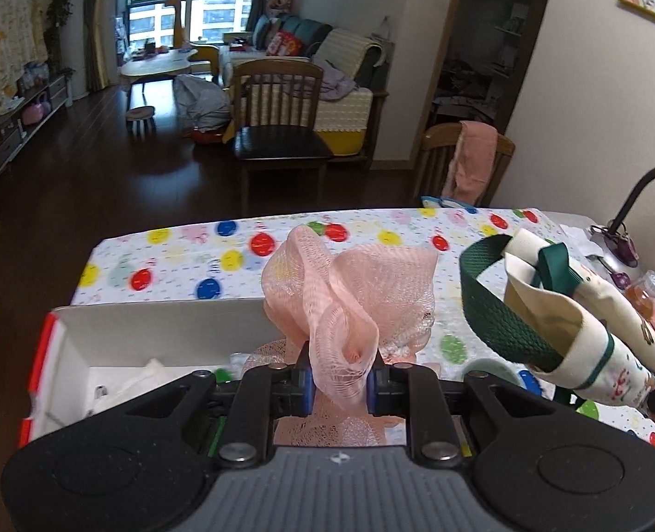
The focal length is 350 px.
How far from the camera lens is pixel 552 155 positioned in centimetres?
95.8

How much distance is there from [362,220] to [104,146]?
103.45 inches

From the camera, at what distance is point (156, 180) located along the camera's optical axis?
6.423 feet

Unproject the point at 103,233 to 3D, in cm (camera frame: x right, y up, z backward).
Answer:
(-118.7, 17.4, -155.6)

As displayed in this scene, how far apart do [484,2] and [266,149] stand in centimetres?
352.4

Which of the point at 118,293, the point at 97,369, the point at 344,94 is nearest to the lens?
the point at 97,369

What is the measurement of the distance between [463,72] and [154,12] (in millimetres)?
3961

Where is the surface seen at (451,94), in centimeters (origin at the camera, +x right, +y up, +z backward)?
(120.7, 169.4, -296.0)

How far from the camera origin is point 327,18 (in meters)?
2.557

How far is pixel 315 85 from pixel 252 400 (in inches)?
68.87

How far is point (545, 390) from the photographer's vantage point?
382 mm

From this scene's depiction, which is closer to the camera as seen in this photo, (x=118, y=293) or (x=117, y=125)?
(x=118, y=293)

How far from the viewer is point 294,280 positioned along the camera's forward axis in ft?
0.499

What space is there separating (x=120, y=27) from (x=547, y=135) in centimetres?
494.0

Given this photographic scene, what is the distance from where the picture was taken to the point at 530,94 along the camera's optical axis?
0.979m

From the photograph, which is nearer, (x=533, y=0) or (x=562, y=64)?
(x=562, y=64)

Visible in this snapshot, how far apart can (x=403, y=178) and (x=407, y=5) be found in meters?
1.151

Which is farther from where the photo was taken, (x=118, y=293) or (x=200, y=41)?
(x=200, y=41)

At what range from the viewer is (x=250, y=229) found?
0.558 meters

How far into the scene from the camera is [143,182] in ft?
6.356

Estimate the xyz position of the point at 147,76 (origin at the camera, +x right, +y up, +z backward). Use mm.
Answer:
(-1507, 1565, -2283)

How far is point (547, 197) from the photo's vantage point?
1.017m

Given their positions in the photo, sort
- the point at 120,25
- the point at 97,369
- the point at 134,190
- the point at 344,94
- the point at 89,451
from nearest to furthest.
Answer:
the point at 89,451, the point at 97,369, the point at 344,94, the point at 134,190, the point at 120,25
